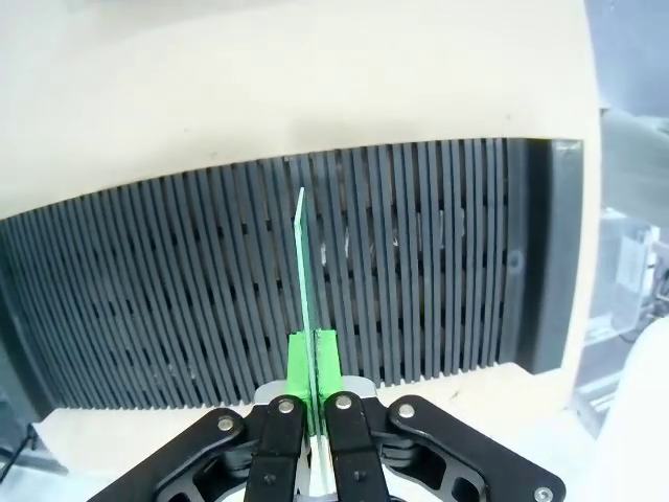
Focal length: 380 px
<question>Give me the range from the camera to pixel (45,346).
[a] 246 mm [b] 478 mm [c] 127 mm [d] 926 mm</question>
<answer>a</answer>
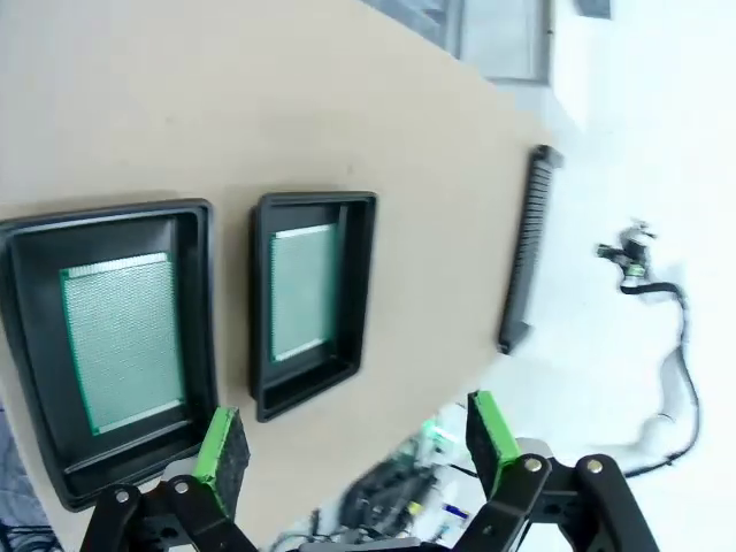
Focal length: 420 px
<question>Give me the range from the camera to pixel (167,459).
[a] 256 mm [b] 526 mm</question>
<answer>a</answer>
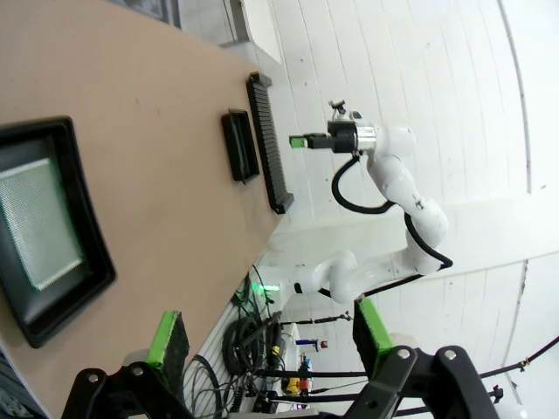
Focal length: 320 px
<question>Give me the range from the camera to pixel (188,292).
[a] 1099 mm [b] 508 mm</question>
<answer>b</answer>
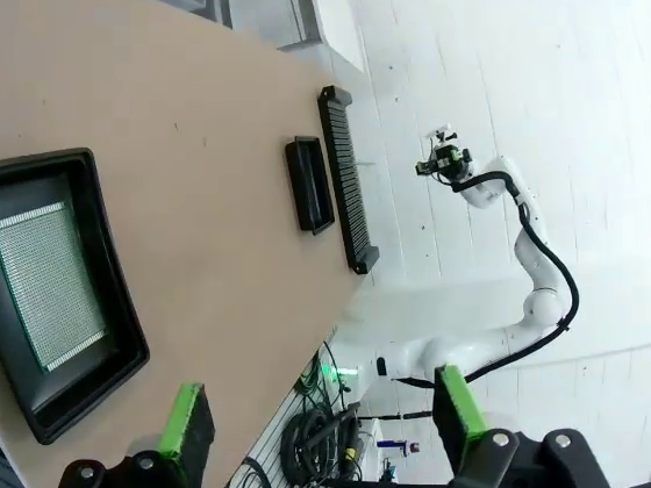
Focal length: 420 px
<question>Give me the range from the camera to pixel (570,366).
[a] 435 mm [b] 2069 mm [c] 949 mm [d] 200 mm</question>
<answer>b</answer>
